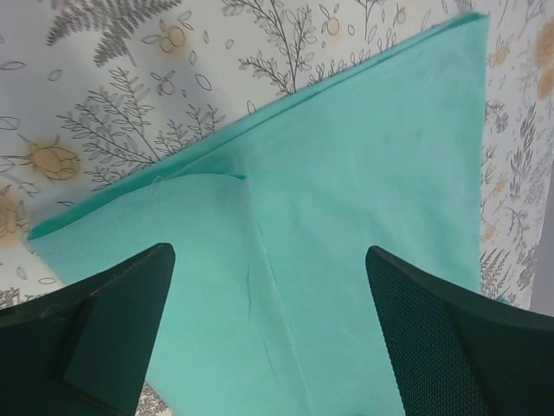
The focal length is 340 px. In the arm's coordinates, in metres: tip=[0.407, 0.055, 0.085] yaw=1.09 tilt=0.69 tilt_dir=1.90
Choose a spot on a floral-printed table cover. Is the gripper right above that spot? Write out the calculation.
Floral-printed table cover: at (114, 84)
Where the gripper would land: (211, 201)
Error right in the image ≈ -0.045 m
Error up in the image ≈ 0.068 m
Image right, in the arm's axes = (cos(yaw), sin(yaw)) = (cos(1.09), sin(1.09)) = (0.462, 0.887)
Image up, in the arm's axes = (-sin(yaw), cos(yaw)) = (-0.887, 0.462)
Move = error right × image right + error up × image up = -0.045 × (0.462, 0.887) + 0.068 × (-0.887, 0.462) = (-0.081, -0.008) m
Target = tip + move = (0.407, 0.055) + (-0.081, -0.008) = (0.326, 0.047) m
Length of the move = √((-0.081)² + (-0.008)²) = 0.081 m
Lined up (within 0.02 m)? 0.081 ≥ 0.02, so no
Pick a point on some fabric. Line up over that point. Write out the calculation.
Fabric: at (344, 179)
Where the gripper would land: (211, 201)
Error right in the image ≈ 0.102 m
Error up in the image ≈ 0.000 m
Image right, in the arm's axes = (cos(yaw), sin(yaw)) = (cos(1.09), sin(1.09)) = (0.462, 0.887)
Image up, in the arm's axes = (-sin(yaw), cos(yaw)) = (-0.887, 0.462)
Move = error right × image right + error up × image up = 0.102 × (0.462, 0.887) + 0.000 × (-0.887, 0.462) = (0.047, 0.090) m
Target = tip + move = (0.407, 0.055) + (0.047, 0.090) = (0.454, 0.145) m
Length of the move = √(0.047² + 0.090²) = 0.102 m
Lined up before moving (within 0.02 m)? 0.102 ≥ 0.02, so no
